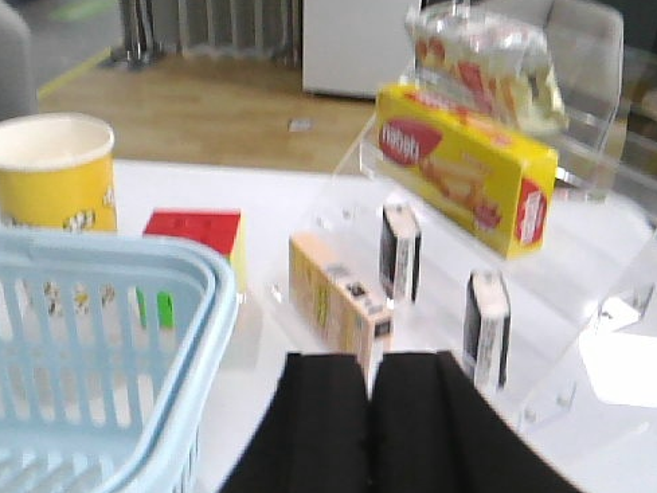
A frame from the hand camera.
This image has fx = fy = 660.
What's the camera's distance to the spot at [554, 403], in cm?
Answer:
Maybe 46.5 centimeters.
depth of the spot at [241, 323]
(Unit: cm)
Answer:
The depth is 66.8 centimeters.
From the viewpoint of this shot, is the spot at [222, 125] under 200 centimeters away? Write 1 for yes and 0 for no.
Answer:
0
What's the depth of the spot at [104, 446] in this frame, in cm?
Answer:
It's 51.7 centimeters away.
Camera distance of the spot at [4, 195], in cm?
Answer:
Depth: 58.6 centimeters.
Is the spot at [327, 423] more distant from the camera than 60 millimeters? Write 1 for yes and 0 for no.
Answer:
1
